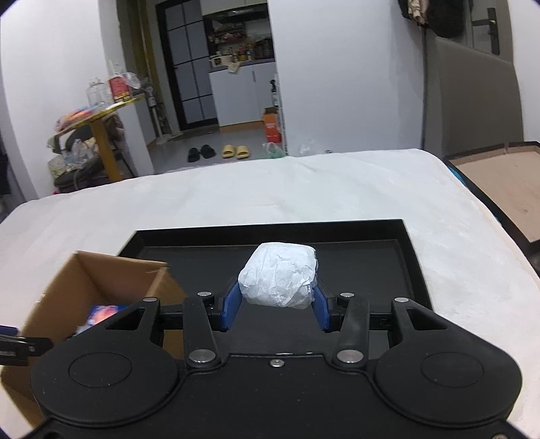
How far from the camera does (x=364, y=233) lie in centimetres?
31.3

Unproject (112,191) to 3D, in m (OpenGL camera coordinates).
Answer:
(-0.488, 0.094, -0.633)

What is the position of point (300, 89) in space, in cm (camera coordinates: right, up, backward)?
(13.5, 75.1, -127.2)

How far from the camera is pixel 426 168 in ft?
1.533

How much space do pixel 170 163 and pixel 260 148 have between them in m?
0.811

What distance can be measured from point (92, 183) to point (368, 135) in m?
1.688

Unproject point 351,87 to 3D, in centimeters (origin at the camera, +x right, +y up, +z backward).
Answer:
(42.4, 76.6, -123.9)

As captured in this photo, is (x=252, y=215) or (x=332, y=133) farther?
(x=332, y=133)

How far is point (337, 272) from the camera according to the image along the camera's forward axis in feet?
0.942

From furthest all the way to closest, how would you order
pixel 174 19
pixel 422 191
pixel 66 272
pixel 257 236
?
pixel 174 19
pixel 422 191
pixel 257 236
pixel 66 272

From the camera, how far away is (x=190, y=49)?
7.854 feet

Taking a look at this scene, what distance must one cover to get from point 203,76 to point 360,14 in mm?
2219

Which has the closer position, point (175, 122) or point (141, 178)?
point (141, 178)

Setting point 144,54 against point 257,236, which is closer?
point 257,236

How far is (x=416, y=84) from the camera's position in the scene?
1.161 m

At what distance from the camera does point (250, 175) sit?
0.570 metres

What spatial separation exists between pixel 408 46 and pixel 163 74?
277.9cm

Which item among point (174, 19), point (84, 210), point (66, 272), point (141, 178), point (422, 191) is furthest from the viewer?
point (174, 19)

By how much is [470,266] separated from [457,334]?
0.270m

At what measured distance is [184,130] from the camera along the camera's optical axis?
3009 millimetres

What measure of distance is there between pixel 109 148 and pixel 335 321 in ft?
4.385

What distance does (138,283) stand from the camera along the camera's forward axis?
0.726 feet

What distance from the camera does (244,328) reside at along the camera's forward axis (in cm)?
24.4
